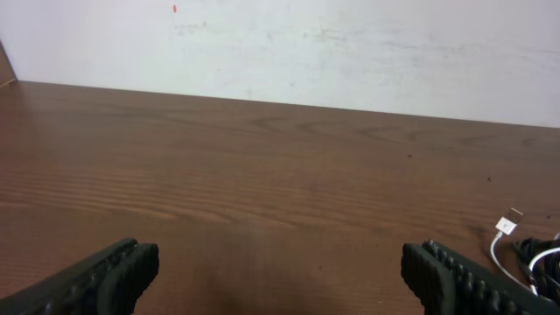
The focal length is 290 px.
From the lens, the spot at (19, 142) is about 16.6 inches away.
The distance separating the spot at (175, 45) and the spot at (168, 103) is roughly 4.4 inches.
The spot at (306, 192) appears at a camera distance of 14.8 inches.
As far as I can tell, the spot at (168, 103) is 22.3 inches from the camera.
The camera sees the spot at (318, 189) at a depth of 15.1 inches.
The spot at (263, 161) is at a depth of 16.9 inches.
From the viewpoint of this photo, the spot at (175, 45) is 21.3 inches away.
